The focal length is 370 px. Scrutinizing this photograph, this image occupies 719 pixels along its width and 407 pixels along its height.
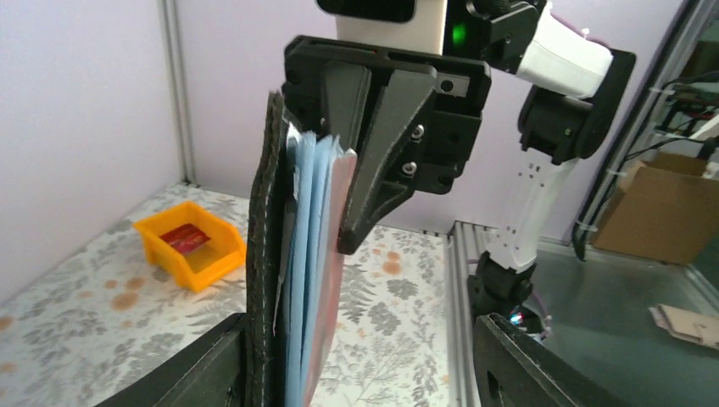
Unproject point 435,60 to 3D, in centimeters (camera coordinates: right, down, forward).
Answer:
(3.5, -6.7, 17.2)

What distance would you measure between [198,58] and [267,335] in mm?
914

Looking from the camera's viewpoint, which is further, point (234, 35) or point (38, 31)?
point (234, 35)

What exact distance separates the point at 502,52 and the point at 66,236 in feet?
2.534

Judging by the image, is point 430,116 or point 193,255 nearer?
point 430,116

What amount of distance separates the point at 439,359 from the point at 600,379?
0.266m

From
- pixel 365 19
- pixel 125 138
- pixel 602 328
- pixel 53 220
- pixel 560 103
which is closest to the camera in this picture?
pixel 365 19

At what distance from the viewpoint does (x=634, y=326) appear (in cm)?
70.3

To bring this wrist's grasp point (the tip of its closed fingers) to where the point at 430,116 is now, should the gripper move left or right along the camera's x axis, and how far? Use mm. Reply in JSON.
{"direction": "right", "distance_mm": 29}

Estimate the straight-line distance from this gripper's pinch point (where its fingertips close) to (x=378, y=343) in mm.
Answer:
544

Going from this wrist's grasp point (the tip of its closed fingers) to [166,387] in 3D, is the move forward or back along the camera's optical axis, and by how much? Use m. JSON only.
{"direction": "back", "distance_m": 0.036}

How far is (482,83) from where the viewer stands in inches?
6.83

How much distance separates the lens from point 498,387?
0.231ft

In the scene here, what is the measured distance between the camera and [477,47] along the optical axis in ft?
0.820

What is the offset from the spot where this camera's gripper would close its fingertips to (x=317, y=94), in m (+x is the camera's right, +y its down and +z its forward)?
(-0.023, -0.087, 0.082)

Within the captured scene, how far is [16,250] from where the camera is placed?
1.897 ft

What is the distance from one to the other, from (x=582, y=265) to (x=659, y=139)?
313mm

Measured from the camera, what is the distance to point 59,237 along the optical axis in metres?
0.649

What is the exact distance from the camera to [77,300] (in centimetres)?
59.4

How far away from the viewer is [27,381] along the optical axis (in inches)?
18.86

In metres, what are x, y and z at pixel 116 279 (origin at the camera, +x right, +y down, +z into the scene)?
(-0.433, 0.136, 0.644)

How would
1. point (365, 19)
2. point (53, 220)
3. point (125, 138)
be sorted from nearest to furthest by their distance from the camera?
point (365, 19) → point (53, 220) → point (125, 138)

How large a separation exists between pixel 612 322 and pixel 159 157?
1.046 meters

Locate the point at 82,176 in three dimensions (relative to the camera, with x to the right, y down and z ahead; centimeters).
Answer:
(-51.5, -4.8, 67.2)

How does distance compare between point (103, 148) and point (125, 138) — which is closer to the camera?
point (103, 148)

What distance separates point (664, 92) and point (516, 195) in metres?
0.459

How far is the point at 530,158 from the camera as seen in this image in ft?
1.637
